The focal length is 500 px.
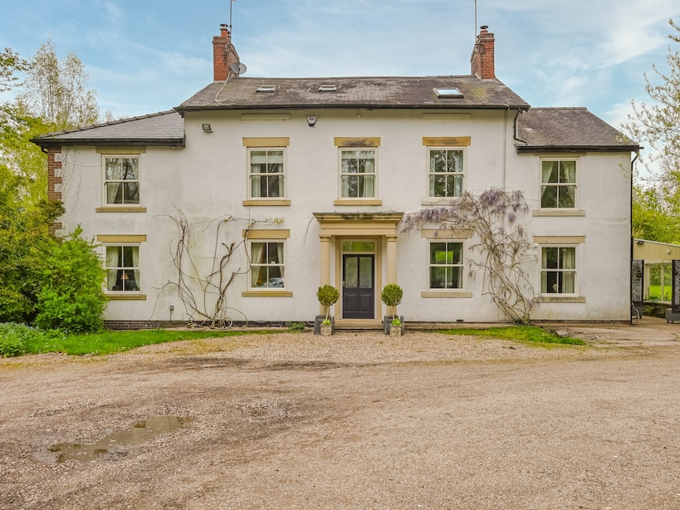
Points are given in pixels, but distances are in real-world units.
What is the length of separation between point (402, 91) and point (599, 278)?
9438 mm

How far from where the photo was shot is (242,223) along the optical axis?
1708 centimetres

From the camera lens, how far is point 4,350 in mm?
11370

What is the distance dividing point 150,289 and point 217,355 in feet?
21.8

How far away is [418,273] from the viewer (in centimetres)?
1681

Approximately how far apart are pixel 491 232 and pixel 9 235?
557 inches

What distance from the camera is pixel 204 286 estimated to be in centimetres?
1696

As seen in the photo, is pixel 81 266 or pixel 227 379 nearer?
pixel 227 379

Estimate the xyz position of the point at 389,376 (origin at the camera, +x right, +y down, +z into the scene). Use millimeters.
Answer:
(925, 2251, 9153)

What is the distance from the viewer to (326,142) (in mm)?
17126

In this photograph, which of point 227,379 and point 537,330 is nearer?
point 227,379

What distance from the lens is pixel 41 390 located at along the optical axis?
8.14 m

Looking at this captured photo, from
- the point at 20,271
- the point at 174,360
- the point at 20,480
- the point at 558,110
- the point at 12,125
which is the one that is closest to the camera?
the point at 20,480

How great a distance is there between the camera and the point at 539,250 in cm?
1680

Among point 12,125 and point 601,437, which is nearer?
point 601,437

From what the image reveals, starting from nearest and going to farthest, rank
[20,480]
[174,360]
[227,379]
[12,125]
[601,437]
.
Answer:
[20,480] < [601,437] < [227,379] < [174,360] < [12,125]

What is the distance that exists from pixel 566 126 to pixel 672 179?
401 cm

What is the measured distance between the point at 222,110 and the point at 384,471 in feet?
48.2

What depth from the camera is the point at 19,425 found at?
6257 millimetres

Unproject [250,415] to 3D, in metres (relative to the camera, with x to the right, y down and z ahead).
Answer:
(-1.18, 2.13, 6.60)

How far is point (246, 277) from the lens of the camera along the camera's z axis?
17.0 metres

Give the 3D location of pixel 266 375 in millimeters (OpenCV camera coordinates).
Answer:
(-1352, 2251, 9294)

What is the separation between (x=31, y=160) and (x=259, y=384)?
82.1 ft
